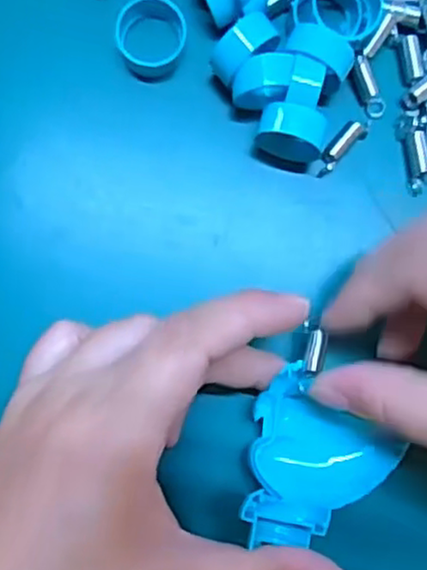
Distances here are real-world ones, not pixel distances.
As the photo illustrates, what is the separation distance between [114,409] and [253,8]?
151 millimetres

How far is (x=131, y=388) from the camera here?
20.2cm

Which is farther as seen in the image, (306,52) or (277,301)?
(306,52)

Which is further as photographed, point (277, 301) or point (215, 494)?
point (215, 494)

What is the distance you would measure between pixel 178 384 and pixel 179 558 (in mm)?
56

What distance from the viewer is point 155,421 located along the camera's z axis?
19.8cm

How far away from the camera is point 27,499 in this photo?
200mm

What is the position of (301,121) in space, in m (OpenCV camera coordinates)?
(0.031, -0.057, 0.252)

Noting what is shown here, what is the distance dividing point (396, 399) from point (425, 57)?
13.6 centimetres

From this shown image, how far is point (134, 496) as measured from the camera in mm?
196

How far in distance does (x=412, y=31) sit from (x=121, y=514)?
207 mm

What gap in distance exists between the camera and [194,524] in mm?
257

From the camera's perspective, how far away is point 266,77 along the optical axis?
0.831 ft

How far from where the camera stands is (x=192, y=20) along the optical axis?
27.7 cm

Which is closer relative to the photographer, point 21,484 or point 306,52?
point 21,484

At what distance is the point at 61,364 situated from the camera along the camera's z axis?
0.232 meters

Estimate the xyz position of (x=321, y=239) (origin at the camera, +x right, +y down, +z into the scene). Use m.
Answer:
(0.041, -0.016, 0.265)

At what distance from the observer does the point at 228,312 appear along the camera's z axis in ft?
0.666

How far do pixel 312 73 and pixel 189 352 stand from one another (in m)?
0.113

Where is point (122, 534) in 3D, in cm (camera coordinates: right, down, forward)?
(-2.7, 7.5, 19.5)

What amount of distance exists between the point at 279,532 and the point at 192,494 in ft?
0.138
